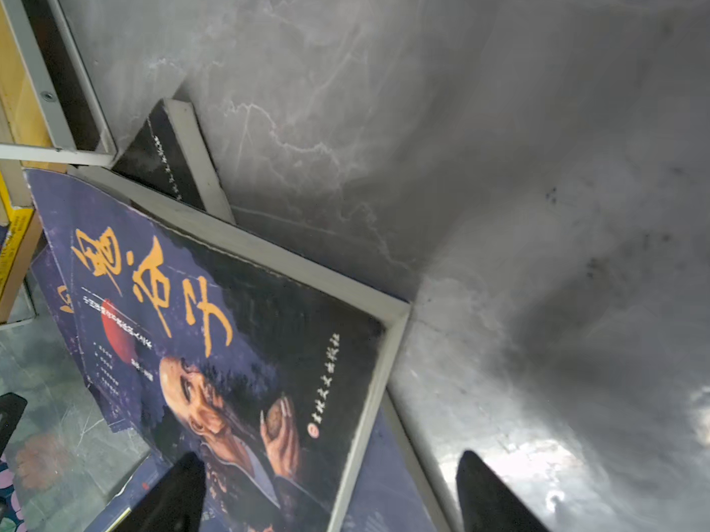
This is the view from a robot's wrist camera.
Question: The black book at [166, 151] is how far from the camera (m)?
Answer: Around 0.170 m.

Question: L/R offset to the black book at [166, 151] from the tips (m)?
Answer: Left: 0.078 m.

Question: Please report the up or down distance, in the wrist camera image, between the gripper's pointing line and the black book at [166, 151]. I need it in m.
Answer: Up: 0.063 m.

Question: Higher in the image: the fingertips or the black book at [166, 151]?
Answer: The black book at [166, 151].

